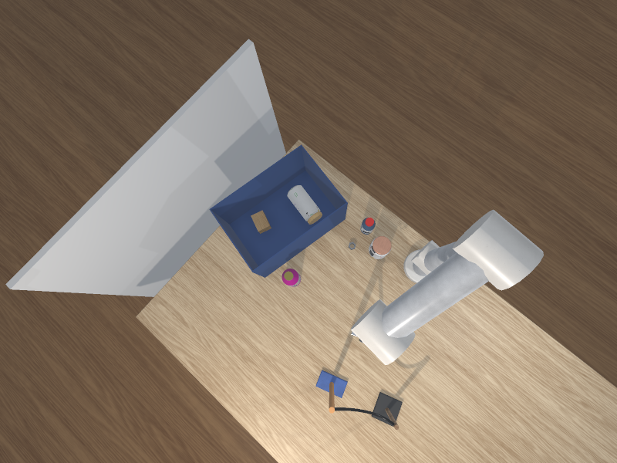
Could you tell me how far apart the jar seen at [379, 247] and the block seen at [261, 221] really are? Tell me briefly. Straight line: 0.45 m.
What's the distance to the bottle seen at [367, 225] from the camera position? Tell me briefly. Maybe 1.24 m.
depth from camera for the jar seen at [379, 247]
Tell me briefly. 1.21 m.
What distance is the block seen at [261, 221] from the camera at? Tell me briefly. Estimated at 1.32 m.
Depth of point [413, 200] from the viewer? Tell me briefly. Looks like 1.98 m.
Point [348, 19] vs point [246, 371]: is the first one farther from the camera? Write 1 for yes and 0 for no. 1
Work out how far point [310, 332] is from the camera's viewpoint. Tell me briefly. That's 1.27 m.
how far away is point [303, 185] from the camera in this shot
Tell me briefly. 1.39 m from the camera.
